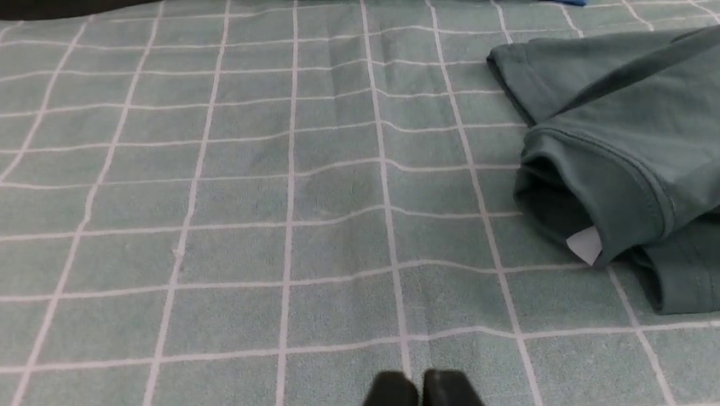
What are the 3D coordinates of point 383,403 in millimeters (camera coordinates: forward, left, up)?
(101, -3, -27)

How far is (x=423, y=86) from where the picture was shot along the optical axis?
0.461 metres

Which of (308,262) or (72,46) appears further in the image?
(72,46)

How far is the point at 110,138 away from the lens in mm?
423

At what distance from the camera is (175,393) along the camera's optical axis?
280 mm

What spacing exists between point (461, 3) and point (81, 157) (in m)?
0.284

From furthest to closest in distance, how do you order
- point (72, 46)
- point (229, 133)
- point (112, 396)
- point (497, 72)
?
1. point (72, 46)
2. point (497, 72)
3. point (229, 133)
4. point (112, 396)

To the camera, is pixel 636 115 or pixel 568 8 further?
pixel 568 8

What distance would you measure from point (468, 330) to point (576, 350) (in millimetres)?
42

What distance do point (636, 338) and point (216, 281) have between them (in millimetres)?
173

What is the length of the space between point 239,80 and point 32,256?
173 mm

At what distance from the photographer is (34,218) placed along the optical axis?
1.205 ft

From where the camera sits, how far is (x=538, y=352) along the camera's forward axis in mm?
288

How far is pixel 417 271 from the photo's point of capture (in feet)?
1.069

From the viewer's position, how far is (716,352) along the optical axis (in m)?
0.285

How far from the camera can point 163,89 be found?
0.465m

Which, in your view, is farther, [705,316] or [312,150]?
[312,150]

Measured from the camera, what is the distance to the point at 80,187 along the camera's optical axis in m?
0.386

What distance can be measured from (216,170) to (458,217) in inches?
4.97

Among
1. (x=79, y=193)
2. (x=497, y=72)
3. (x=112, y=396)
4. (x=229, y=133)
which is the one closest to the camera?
(x=112, y=396)

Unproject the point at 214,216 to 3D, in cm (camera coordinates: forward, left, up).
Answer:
(36.4, 6.8, -0.6)

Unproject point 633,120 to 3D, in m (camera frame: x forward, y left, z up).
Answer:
(0.354, -0.127, 0.038)

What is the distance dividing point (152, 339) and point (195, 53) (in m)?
0.249
